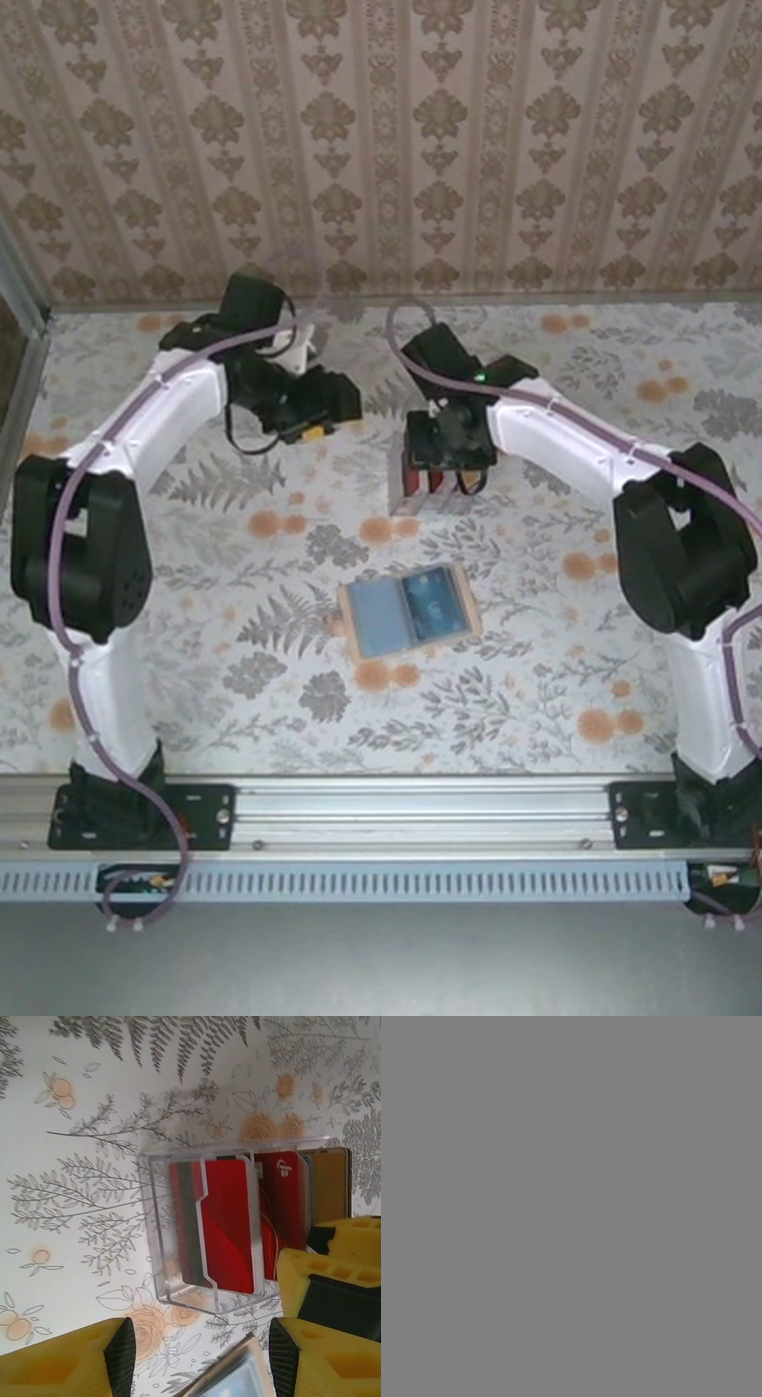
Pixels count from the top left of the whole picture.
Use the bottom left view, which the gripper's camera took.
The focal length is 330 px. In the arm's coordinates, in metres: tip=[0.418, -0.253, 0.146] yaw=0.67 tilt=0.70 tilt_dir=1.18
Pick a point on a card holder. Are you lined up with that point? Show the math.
Card holder: at (231, 1392)
Where the gripper would land, going straight down: (74, 1248)
Error right in the image ≈ 0.123 m
Error up in the image ≈ -0.146 m
Image right, in the arm's axes = (cos(yaw), sin(yaw)) = (cos(0.67), sin(0.67)) = (0.784, 0.621)
Image up, in the arm's axes = (-sin(yaw), cos(yaw)) = (-0.621, 0.784)
Move = error right × image right + error up × image up = 0.123 × (0.784, 0.621) + (-0.146) × (-0.621, 0.784) = (0.187, -0.038) m
Target = tip + move = (0.418, -0.253) + (0.187, -0.038) = (0.605, -0.291) m
Distance to move = √(0.187² + (-0.038)²) = 0.191 m
Lined up (within 0.02 m)? 0.191 ≥ 0.02, so no
